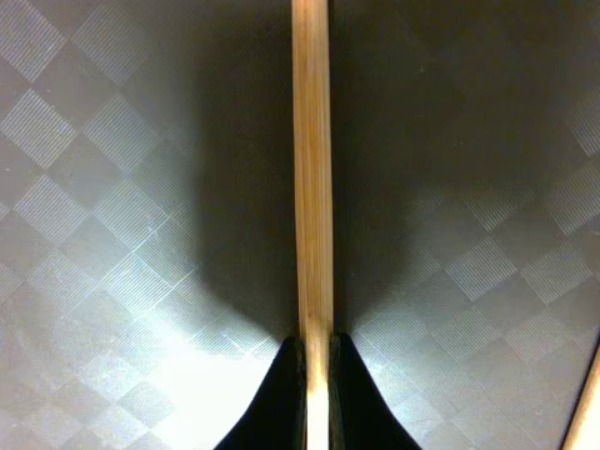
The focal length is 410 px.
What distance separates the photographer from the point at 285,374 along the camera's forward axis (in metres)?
0.073

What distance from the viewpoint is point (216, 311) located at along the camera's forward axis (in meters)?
0.099

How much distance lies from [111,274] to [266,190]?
43 mm

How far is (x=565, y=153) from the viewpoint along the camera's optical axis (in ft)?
0.276

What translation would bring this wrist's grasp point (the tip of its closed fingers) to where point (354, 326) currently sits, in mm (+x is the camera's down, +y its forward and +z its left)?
(-9, 4, -11)

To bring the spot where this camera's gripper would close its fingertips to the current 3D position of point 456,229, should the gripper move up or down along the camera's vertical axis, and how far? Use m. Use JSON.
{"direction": "up", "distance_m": 0.033}

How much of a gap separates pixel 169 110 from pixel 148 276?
0.039 metres

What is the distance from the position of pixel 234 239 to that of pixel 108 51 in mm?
46

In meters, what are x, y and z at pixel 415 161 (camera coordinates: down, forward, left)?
(-0.013, 0.086, -0.025)

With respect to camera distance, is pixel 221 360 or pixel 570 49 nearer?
pixel 570 49

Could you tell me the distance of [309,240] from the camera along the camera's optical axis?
0.293 feet

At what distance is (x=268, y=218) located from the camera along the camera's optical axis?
3.58 inches

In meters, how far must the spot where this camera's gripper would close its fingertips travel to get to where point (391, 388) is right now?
0.026

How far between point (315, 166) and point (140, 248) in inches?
1.77

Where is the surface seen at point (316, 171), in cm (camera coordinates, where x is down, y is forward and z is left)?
(-1.1, 8.5, -0.4)

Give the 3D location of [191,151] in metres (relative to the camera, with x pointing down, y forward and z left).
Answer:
(-0.016, 0.087, 0.023)

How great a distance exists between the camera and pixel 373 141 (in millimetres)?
85

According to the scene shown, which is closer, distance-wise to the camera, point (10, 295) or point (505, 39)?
point (505, 39)

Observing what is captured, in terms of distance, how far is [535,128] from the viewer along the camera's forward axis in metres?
0.083

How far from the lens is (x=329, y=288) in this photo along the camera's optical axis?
93 millimetres

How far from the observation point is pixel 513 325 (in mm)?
98

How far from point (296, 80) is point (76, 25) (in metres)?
0.044

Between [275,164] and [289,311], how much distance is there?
0.036m

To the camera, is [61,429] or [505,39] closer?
[505,39]

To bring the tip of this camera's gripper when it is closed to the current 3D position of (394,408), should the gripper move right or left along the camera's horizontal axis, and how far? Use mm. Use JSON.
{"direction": "right", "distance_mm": 23}
